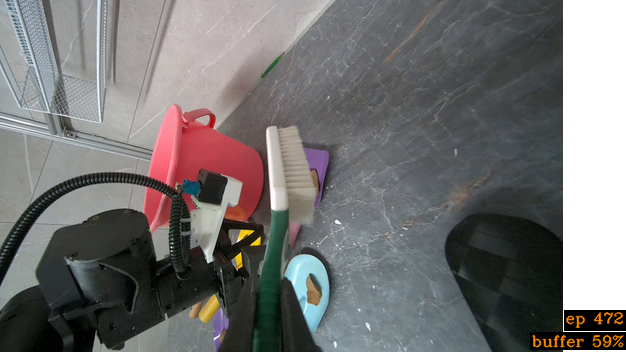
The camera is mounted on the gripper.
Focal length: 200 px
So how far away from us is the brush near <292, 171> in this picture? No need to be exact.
13 cm
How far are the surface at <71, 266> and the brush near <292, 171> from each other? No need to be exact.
16 cm
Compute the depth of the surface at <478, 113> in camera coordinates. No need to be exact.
17 cm
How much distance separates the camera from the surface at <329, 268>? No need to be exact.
26 cm
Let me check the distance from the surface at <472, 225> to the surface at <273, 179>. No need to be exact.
15 cm
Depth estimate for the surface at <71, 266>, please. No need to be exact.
14 cm
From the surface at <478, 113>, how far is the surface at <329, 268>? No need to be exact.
21 cm
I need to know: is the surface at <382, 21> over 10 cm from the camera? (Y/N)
Y
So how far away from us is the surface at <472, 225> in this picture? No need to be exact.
14 cm
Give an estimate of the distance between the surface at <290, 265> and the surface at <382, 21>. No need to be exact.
34 cm
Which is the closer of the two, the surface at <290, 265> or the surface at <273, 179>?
the surface at <273, 179>
